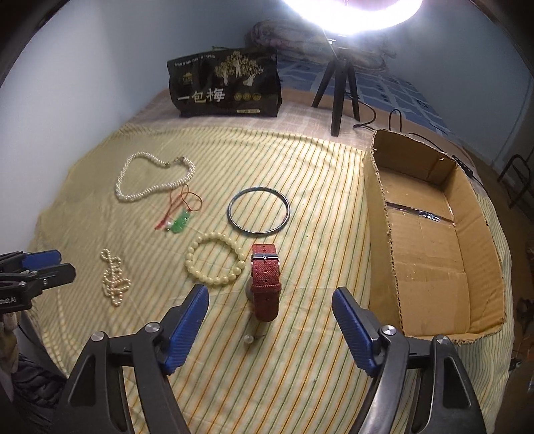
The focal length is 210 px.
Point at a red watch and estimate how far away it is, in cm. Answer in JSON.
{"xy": [264, 280], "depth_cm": 13.7}
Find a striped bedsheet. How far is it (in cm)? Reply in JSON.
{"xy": [300, 367], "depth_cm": 14.8}
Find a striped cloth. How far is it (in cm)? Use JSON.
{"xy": [300, 384], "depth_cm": 13.9}
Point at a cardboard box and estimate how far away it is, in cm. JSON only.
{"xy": [431, 254], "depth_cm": 19.2}
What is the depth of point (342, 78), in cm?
27.6
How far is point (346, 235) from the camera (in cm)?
21.4
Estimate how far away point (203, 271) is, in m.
0.20
